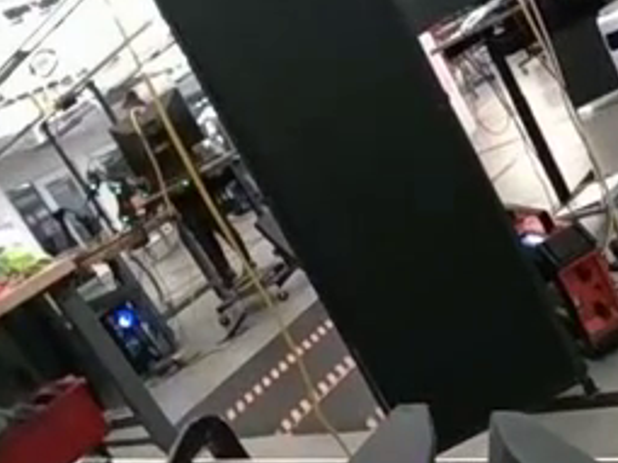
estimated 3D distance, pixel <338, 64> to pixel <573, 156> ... 2.2 m
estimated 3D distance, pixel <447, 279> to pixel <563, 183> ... 1.8 m
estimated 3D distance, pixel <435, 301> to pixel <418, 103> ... 0.6 m
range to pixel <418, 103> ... 2.1 m
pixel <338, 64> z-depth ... 2.1 m
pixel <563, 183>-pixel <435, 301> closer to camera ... pixel <435, 301>
